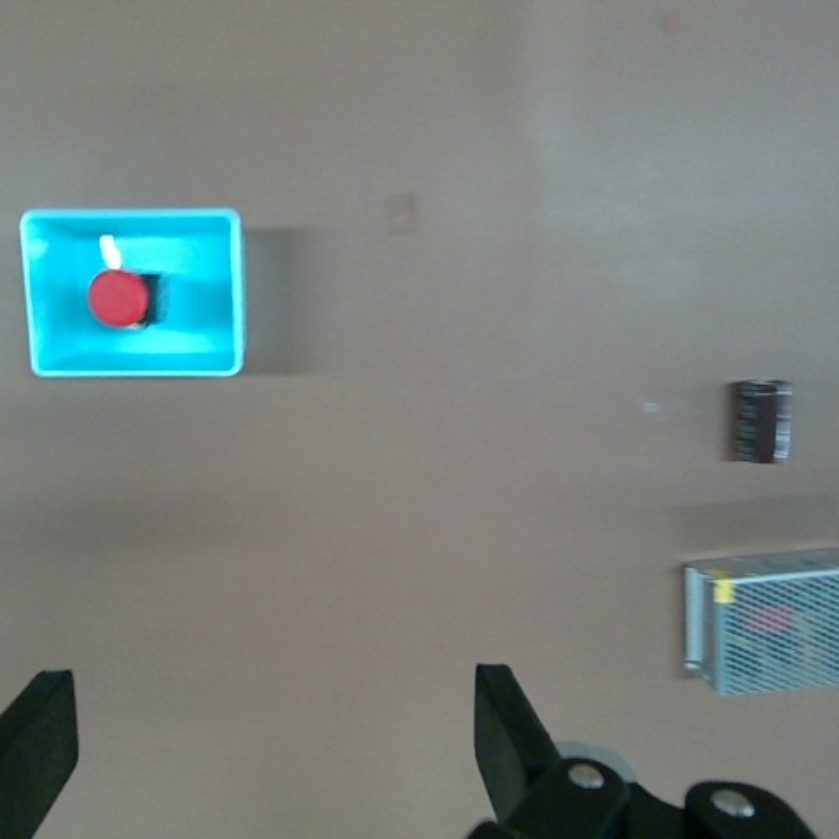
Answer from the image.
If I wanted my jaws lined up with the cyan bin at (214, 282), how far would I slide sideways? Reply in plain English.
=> Compared with the fingertips, the cyan bin sits off to the side by 7.3 cm left.
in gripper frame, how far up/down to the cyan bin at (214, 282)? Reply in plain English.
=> In gripper coordinates, the vertical correction needed to align with the cyan bin at (214, 282) is 14.1 cm up.
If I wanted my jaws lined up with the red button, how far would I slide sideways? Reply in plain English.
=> Compared with the fingertips, the red button sits off to the side by 12.3 cm left.
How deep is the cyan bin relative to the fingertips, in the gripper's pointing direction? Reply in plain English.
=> The forward offset of the cyan bin from the gripper's fingertips along the gripper's axis is 36.7 cm.
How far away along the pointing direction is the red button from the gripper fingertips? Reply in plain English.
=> The forward distance from the fingertips along the approach axis to the red button is 29.0 cm.
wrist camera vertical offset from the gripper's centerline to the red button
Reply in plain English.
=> To bring the jaws onto the red button vertically in the wrist view, the gripper should travel 12.2 cm up.
